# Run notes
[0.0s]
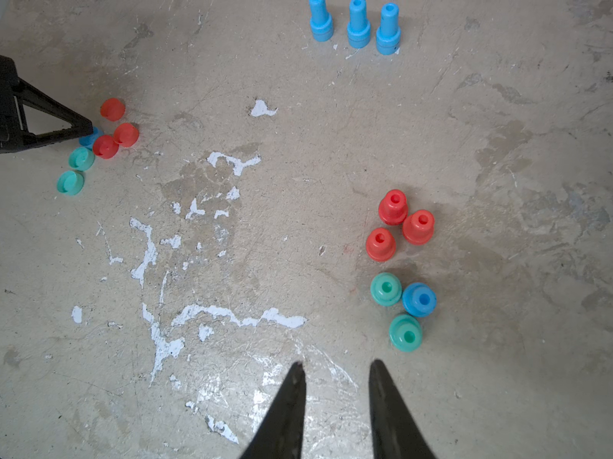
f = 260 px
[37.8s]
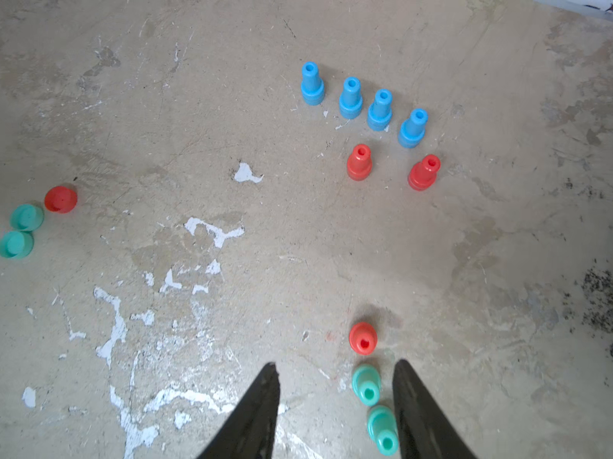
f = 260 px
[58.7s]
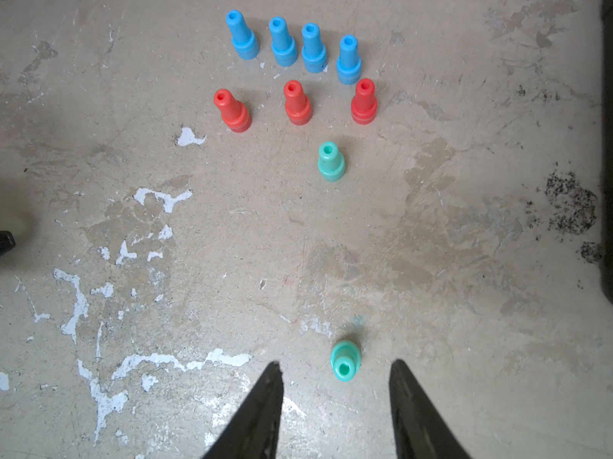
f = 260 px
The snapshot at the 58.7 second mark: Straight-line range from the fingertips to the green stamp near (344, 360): 0.109 meters.
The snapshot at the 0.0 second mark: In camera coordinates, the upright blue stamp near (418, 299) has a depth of 0.189 meters.
